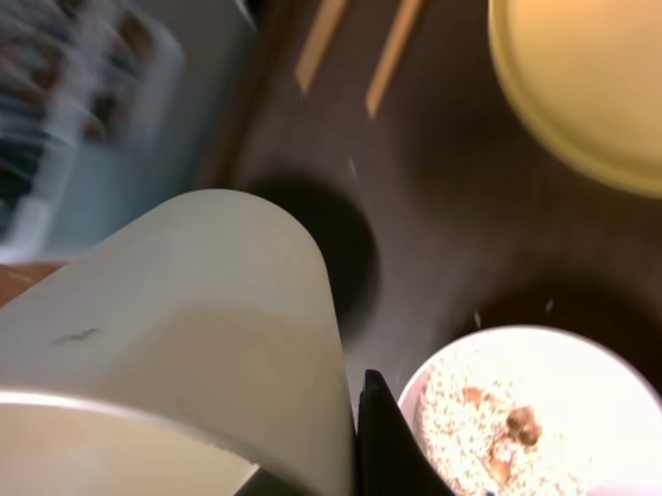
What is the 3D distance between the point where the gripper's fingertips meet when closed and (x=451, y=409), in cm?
14.7

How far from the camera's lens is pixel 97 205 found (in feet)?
0.76

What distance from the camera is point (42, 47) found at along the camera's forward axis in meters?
0.29

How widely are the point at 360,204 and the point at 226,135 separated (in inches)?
3.61

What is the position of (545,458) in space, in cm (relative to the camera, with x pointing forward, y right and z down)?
(21.9, 10.7, 10.5)

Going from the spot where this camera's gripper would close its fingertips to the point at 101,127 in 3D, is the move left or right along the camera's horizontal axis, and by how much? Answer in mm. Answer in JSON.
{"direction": "left", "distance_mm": 111}

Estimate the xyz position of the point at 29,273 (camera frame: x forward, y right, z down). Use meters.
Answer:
(0.326, -0.217, 0.018)

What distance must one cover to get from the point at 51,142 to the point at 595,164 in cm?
24.6

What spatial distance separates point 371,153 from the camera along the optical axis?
249 mm

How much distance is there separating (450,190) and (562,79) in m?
0.08

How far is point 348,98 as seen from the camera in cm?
25.0

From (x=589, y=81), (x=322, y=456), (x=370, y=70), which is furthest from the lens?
(x=370, y=70)

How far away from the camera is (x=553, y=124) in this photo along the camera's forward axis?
0.708 feet

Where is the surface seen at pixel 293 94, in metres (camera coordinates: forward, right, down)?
(0.259, -0.022, -0.089)

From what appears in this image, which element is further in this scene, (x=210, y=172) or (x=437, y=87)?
(x=210, y=172)

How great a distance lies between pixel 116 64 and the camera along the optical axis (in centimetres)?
20.7

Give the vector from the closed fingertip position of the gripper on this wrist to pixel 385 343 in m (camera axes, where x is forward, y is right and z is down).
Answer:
(0.158, 0.029, 0.020)

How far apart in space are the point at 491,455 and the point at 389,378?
6.5cm

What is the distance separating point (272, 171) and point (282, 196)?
0.02 m

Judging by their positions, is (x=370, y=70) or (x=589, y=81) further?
(x=370, y=70)

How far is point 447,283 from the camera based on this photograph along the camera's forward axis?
24.2cm

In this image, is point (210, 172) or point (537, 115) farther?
point (210, 172)

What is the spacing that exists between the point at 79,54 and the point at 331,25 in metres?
0.13

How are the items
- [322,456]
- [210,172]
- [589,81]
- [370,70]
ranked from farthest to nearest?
[210,172], [370,70], [589,81], [322,456]

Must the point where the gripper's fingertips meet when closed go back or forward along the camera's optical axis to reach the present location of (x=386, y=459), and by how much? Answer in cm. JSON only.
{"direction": "back", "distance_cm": 3.5}

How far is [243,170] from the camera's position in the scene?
27.1 centimetres

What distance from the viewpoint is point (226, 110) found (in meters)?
0.27
